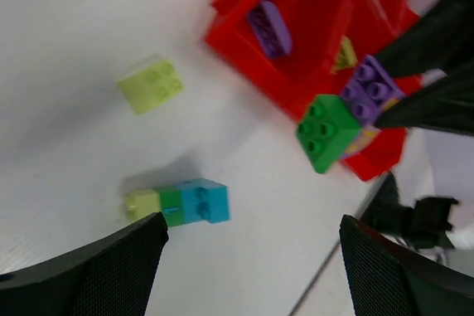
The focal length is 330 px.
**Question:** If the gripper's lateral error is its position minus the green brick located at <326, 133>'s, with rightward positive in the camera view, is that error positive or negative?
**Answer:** negative

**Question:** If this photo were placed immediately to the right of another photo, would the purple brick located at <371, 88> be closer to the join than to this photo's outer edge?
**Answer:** no

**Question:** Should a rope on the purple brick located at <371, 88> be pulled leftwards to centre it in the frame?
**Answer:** yes

